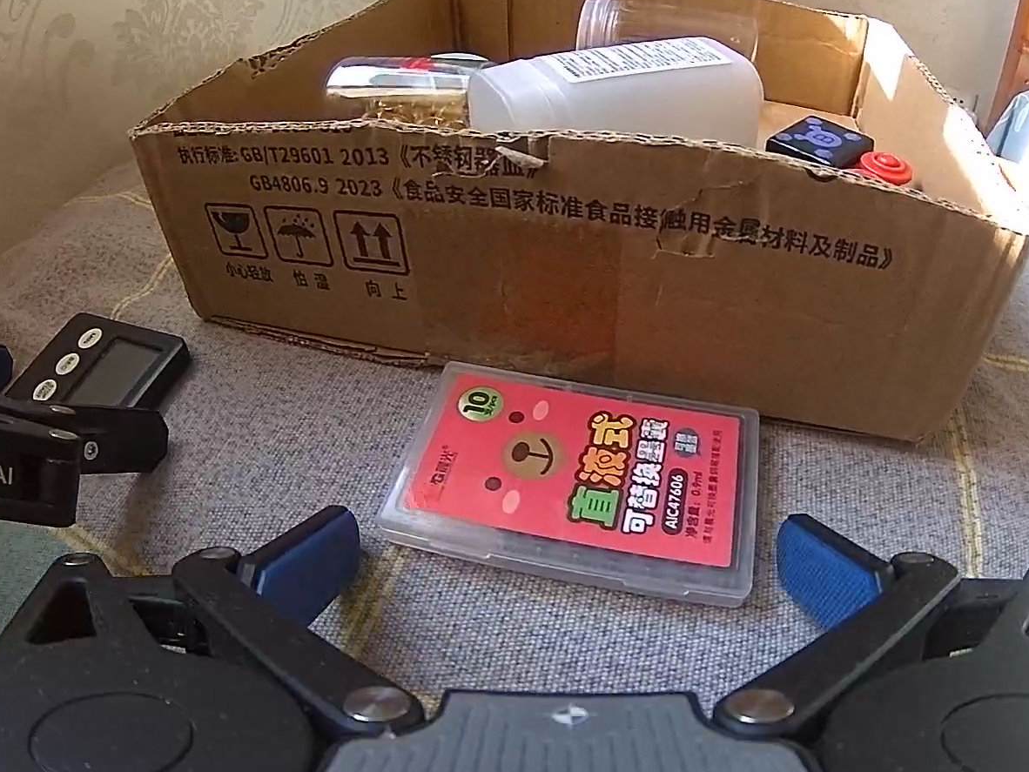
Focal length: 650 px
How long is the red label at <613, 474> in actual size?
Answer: 7.8 centimeters
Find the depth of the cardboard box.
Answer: 14.5 centimeters
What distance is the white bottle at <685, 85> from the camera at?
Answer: 17.4 centimeters
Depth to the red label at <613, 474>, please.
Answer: 15.6 centimeters
